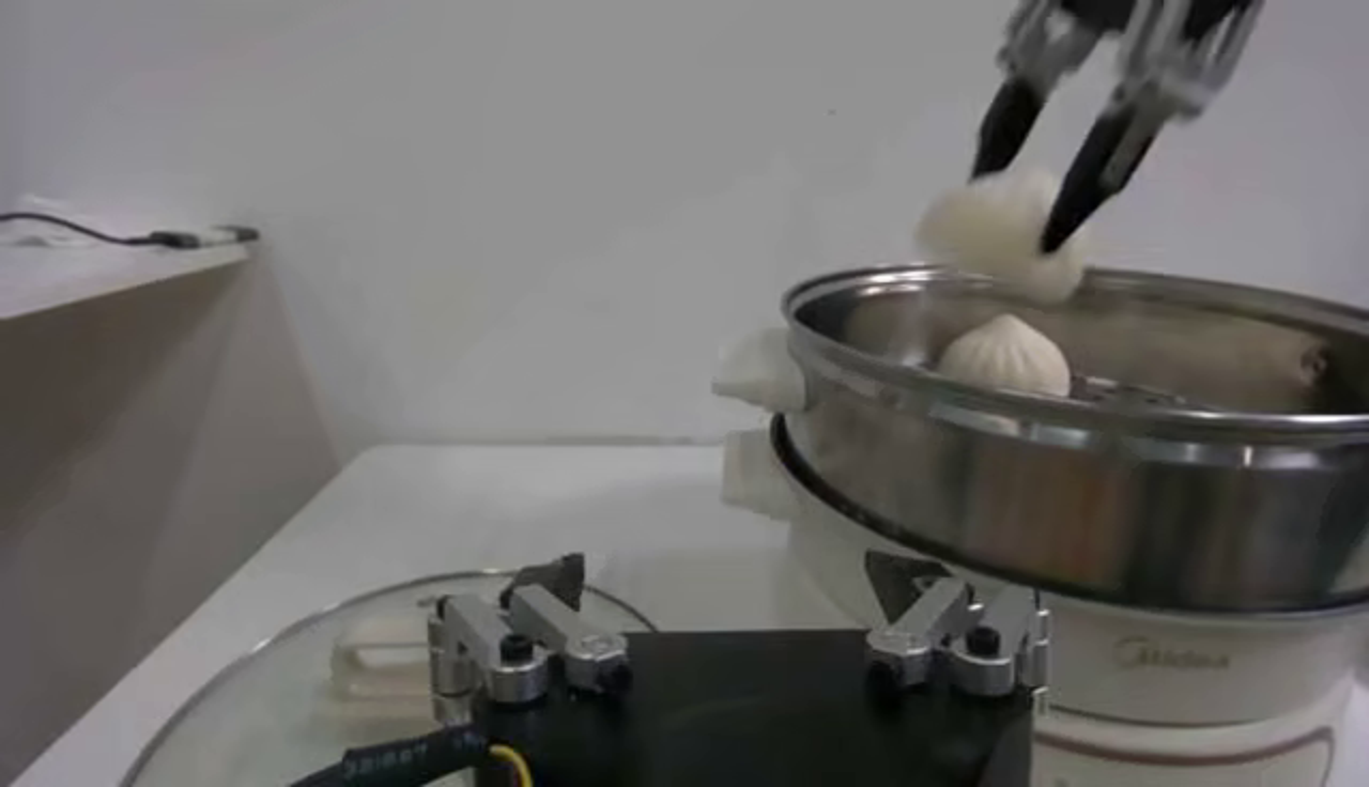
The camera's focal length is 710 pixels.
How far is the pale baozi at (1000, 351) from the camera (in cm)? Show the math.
True span ≈ 6.7 cm
Edges: (949, 344), (1065, 360)
Apparent span = √((1065 − 949)² + (360 − 344)²) = 117 px
Depth = focal length × true span ÷ apparent span = 710 × 6.7 ÷ 117 = 40.7 cm
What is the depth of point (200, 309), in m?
0.697
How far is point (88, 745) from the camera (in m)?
0.373
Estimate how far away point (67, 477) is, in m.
0.759
